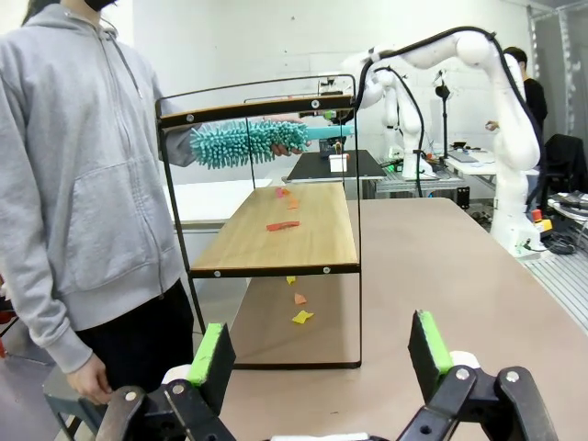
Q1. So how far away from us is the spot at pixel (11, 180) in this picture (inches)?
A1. ~11.6 inches.

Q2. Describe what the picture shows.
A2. A person in a grey hoodie holds a teal duster at a small rack with scraps on its wooden shelf, with white robot arms in the background and a gripper's fingers in front.

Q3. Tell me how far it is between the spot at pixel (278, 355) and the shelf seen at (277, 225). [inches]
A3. ~7.4 inches.

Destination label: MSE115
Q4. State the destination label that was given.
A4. The destination label is MSE115.

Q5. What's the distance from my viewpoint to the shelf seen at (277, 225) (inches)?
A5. ~19.3 inches.

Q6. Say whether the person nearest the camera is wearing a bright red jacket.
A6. No, a grey hoodie.

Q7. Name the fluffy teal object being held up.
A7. A microfiber duster

